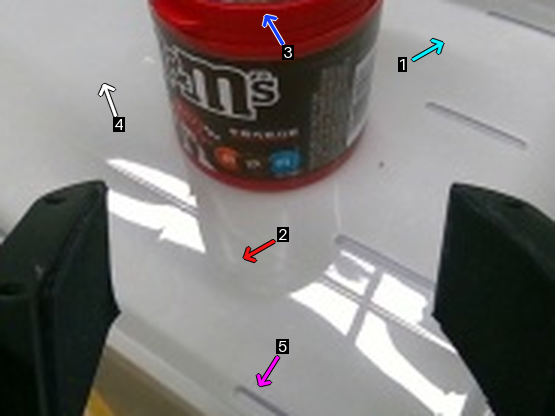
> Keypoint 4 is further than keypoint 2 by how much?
By about 0.039 m.
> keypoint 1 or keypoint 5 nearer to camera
Keypoint 5 is in front.
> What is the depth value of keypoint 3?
It's 0.152 m away.
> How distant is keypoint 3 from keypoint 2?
It's about 0.077 m.
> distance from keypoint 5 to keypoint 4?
I'd say 0.126 m.
